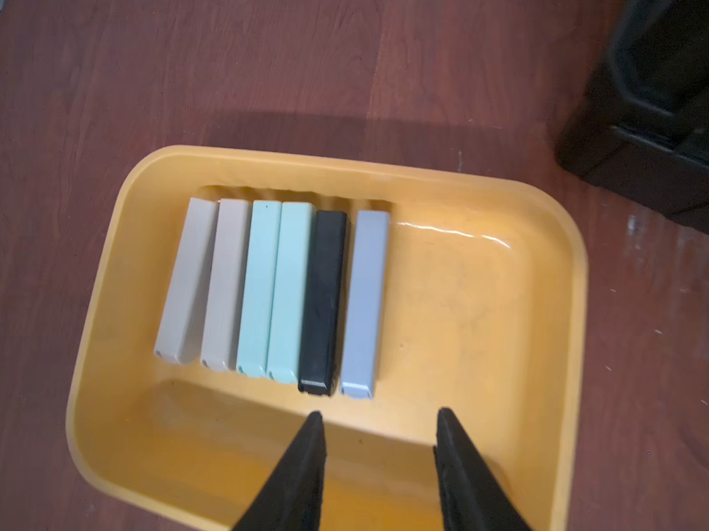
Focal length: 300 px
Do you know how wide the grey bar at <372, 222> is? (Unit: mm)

The true width of the grey bar at <372, 222> is 28 millimeters.

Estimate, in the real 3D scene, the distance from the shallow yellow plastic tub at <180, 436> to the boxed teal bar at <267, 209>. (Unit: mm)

Going straight from the shallow yellow plastic tub at <180, 436> to the boxed teal bar at <267, 209> covers 215 millimeters.

